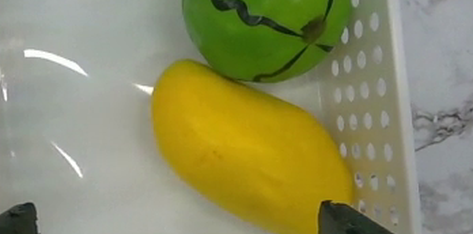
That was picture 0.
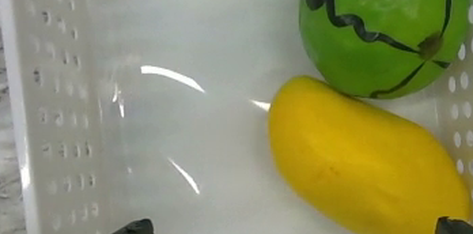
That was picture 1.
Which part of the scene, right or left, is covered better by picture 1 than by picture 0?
Left
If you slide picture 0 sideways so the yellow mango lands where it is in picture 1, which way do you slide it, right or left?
Right
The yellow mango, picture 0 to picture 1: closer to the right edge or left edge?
Right edge
